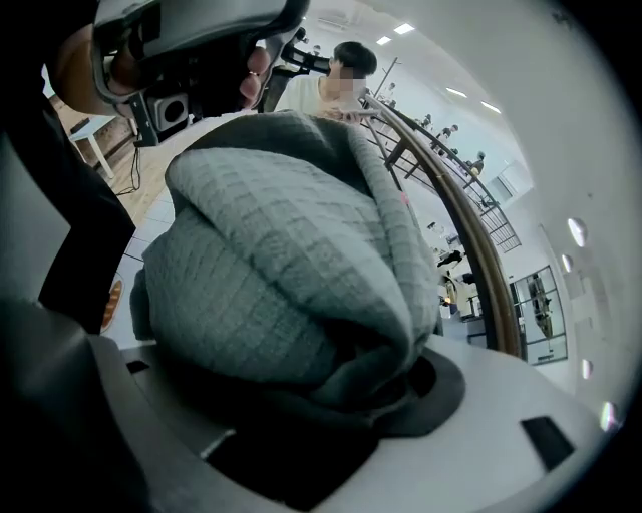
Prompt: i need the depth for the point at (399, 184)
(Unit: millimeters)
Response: Roughly 691 millimeters.

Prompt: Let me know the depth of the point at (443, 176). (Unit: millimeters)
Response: Roughly 440 millimeters.

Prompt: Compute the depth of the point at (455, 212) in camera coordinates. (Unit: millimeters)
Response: Approximately 397 millimeters.

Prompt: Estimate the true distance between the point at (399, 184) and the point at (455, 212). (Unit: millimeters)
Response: roughly 368 millimeters

